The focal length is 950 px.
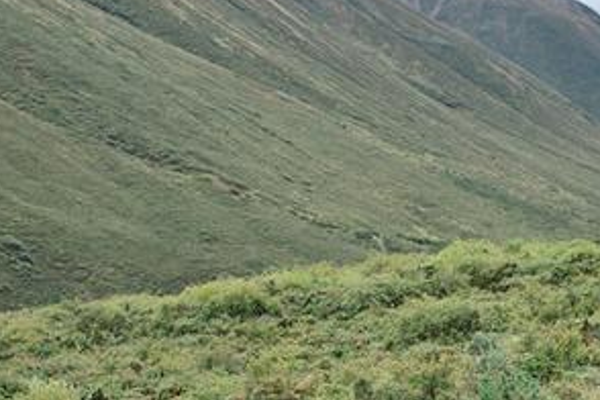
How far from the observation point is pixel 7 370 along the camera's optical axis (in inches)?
1064

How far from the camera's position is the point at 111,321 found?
33822mm

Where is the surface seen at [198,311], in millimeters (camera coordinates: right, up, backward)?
(-3291, -3693, -32086)

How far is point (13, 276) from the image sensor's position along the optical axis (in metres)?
70.2

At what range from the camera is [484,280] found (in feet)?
91.3

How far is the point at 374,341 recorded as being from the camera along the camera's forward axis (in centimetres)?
2223

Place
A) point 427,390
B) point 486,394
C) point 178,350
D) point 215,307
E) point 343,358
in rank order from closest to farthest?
point 486,394 < point 427,390 < point 343,358 < point 178,350 < point 215,307

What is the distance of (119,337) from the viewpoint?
31.2 meters

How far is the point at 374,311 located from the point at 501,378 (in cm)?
1672

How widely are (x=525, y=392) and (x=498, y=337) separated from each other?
27.4 feet

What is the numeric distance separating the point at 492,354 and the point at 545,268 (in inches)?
578

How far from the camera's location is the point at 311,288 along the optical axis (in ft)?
107

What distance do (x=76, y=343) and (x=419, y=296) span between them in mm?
11224

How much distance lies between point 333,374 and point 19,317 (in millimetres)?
24375

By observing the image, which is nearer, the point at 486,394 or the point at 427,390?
the point at 486,394

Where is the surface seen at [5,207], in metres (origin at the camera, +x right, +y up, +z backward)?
(-23.07, -0.61, -78.51)

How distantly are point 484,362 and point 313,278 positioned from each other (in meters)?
21.8

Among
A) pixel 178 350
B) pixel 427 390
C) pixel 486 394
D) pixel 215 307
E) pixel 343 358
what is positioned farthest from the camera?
pixel 215 307

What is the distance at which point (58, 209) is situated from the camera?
82.7 meters

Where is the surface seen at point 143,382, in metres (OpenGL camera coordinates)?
(-3.51, -4.16, -22.16)

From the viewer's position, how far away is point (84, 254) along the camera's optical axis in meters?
76.4

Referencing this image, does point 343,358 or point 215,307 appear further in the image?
point 215,307
